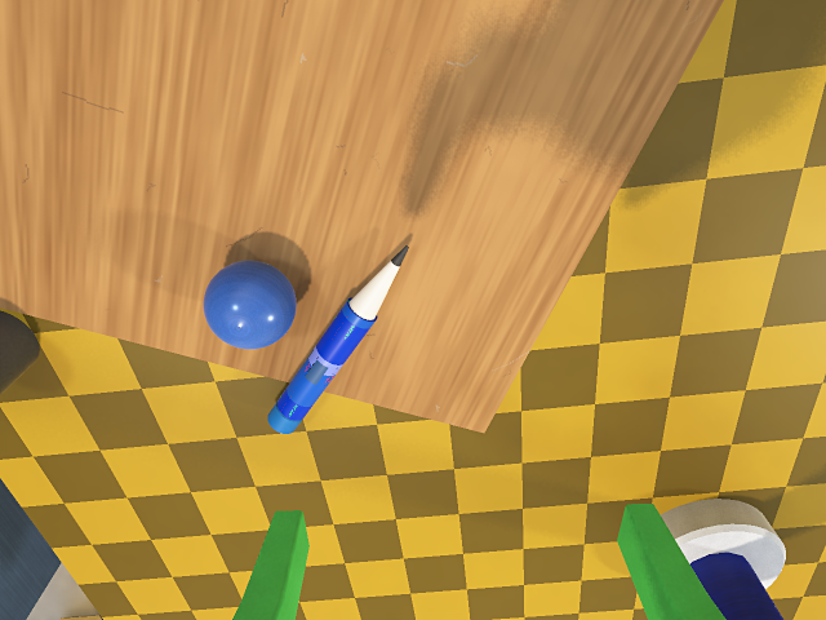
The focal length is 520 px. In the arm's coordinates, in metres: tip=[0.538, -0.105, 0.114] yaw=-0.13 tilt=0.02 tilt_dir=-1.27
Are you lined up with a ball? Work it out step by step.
Ball: pixel (249, 305)
Spot straight below the gripper: (437, 282)
Offset right in the picture ≈ -0.079 m
Offset up in the picture ≈ 0.011 m, after correcting for the viewing angle (in raw pixels, the point is below the landing spot)
Picture right, in the arm's axes = (cos(yaw), sin(yaw)) = (cos(-0.13), sin(-0.13)) = (0.992, -0.130)
Picture up, in the arm's axes = (-sin(yaw), cos(yaw)) = (0.130, 0.992)
Move = offset right · picture right + offset up · picture up = -0.079 · (0.992, -0.130) + 0.011 · (0.130, 0.992) = (-0.077, 0.021) m
New position = tip + move = (0.538, -0.105) + (-0.077, 0.021) = (0.461, -0.084) m
Distance to move = √((-0.077)² + 0.021²) = 0.080 m
Lined up (within 0.02 m)? 0.080 ≥ 0.02, so no
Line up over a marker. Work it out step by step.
Marker: pixel (333, 350)
Spot straight below the gripper: (437, 282)
Offset right in the picture ≈ -0.051 m
Offset up in the picture ≈ -0.027 m
Picture right, in the arm's axes = (cos(yaw), sin(yaw)) = (cos(-0.13), sin(-0.13)) = (0.992, -0.130)
Picture up, in the arm's axes = (-sin(yaw), cos(yaw)) = (0.130, 0.992)
Move = offset right · picture right + offset up · picture up = -0.051 · (0.992, -0.130) + (-0.027) · (0.130, 0.992) = (-0.054, -0.020) m
New position = tip + move = (0.538, -0.105) + (-0.054, -0.020) = (0.484, -0.125) m
Distance to move = √((-0.054)² + (-0.020)²) = 0.058 m
Lined up already (within 0.02 m)? 0.058 ≥ 0.02, so no
